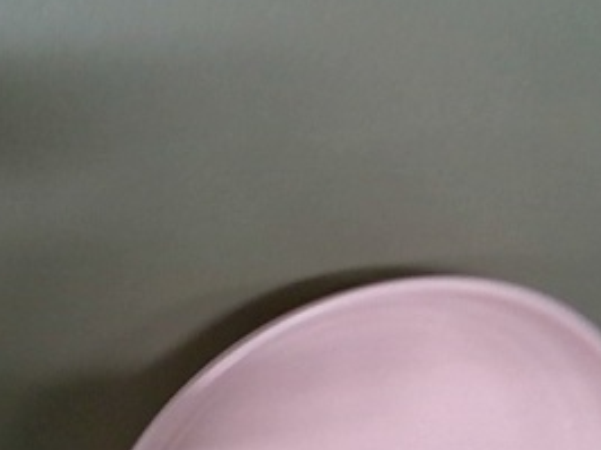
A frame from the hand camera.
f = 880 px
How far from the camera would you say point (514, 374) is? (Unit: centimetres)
29 cm
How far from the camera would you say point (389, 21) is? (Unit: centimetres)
26 cm
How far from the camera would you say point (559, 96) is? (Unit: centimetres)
28 cm
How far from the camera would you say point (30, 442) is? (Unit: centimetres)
25 cm
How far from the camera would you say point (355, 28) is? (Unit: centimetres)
25 cm
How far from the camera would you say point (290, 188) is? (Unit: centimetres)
26 cm
